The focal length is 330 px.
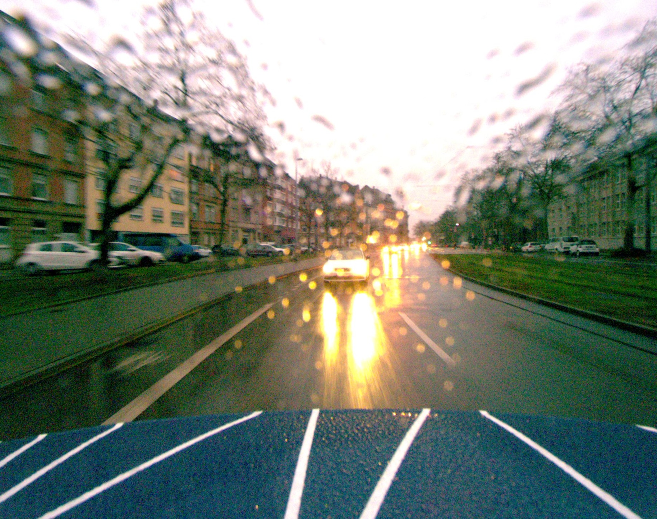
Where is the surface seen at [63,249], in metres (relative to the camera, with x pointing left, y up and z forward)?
(11.47, 0.43, 13.67)

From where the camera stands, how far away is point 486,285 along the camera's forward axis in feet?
36.6

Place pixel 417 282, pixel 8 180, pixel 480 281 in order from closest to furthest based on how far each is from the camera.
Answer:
pixel 480 281
pixel 417 282
pixel 8 180

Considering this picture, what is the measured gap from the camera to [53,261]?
13561mm

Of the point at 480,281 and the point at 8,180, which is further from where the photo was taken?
the point at 8,180

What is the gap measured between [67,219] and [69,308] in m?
22.9

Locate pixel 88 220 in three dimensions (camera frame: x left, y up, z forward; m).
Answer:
(20.49, 3.30, 26.99)

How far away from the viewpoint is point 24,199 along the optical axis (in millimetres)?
22183

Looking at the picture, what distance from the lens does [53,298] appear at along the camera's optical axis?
8635mm

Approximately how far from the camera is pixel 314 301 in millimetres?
10173

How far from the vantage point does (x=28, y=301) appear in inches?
325

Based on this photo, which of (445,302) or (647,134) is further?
(647,134)

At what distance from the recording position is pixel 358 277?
44.0 ft

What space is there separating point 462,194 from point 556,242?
43295mm

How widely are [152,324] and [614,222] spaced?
5719cm

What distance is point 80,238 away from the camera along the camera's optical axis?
26.6 meters

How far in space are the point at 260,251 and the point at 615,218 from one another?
4711 cm

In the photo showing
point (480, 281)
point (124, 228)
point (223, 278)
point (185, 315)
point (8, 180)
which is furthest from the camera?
point (124, 228)

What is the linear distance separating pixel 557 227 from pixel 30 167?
76248 mm

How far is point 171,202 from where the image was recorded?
36793 millimetres

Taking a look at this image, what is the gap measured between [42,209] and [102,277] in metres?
18.9

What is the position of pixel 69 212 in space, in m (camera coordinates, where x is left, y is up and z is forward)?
(20.81, 3.73, 25.32)
